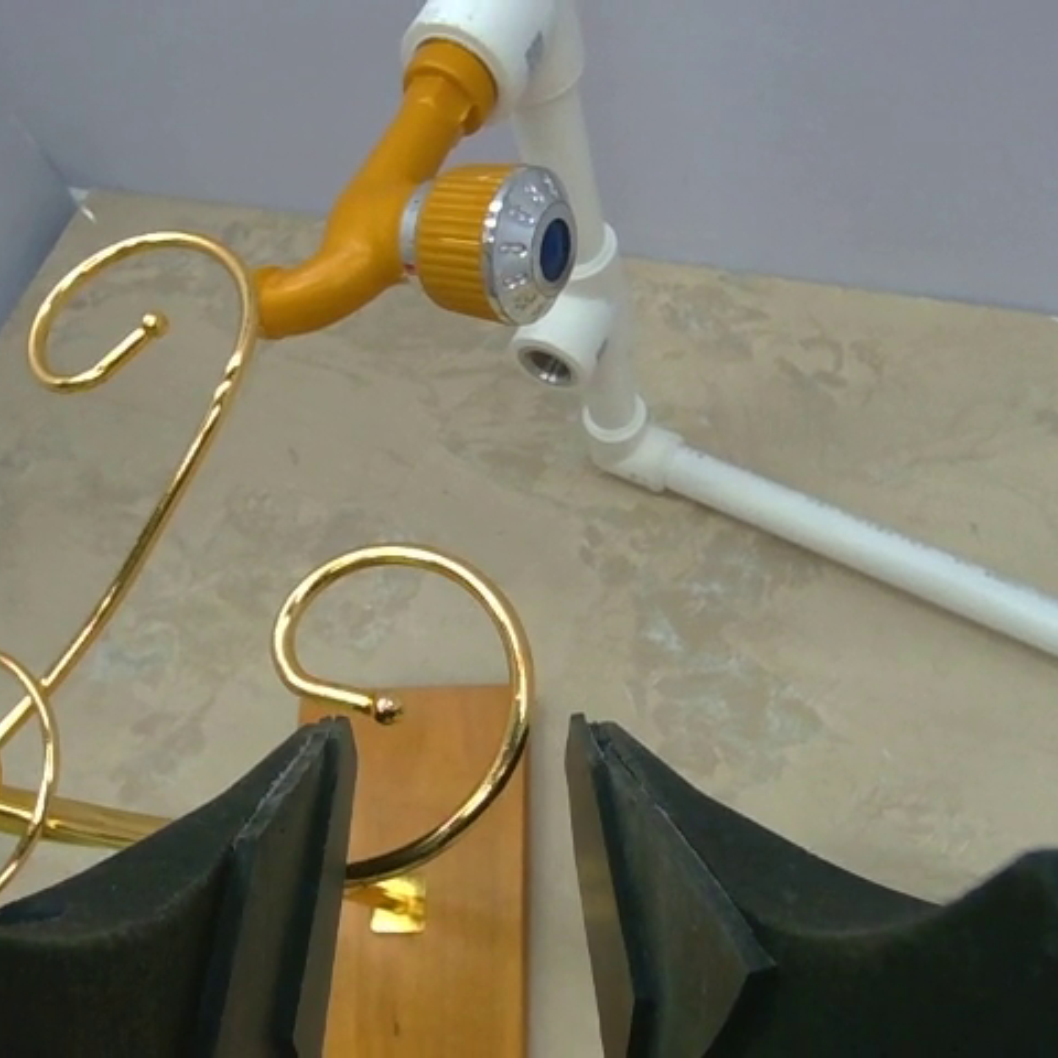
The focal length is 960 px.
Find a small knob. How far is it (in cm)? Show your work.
Pixel: (486, 232)
Opposite edges: (402, 245), (574, 245)
Apparent size = 574 − 402 = 172 px
True size ≈ 4.3 cm
Distance = focal length × true size / apparent size = 960 × 4.3 / 172 = 24.0 cm
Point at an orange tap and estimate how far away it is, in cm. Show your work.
Pixel: (316, 292)
Opposite edges: (289, 333), (482, 64)
Apparent size = √((482 − 289)² + (333 − 64)²) = 331 px
True size ≈ 9.5 cm
Distance = focal length × true size / apparent size = 960 × 9.5 / 331 = 27.6 cm
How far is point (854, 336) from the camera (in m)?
0.55
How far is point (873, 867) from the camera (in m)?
0.43
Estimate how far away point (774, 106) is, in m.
0.48
